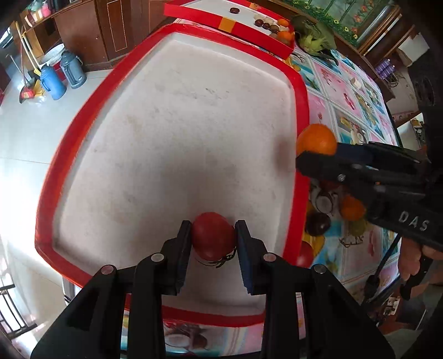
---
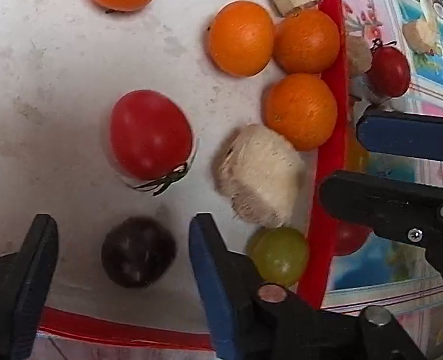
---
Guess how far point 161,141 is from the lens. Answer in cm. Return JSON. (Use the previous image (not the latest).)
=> {"estimate_cm": 14.1}
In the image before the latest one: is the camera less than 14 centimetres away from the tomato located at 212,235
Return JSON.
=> {"estimate": true}
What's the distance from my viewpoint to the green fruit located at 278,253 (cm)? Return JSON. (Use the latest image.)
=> {"estimate_cm": 15.7}
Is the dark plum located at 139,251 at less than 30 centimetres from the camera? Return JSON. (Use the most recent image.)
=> {"estimate": true}
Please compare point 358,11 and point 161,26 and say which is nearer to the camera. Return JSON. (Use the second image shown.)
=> {"estimate": "point 161,26"}
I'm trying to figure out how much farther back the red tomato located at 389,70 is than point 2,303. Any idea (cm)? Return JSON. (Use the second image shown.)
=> {"estimate_cm": 14.3}
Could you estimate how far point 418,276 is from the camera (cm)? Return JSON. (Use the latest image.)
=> {"estimate_cm": 22.6}
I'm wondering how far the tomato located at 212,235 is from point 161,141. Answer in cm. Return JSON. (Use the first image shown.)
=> {"estimate_cm": 9.0}
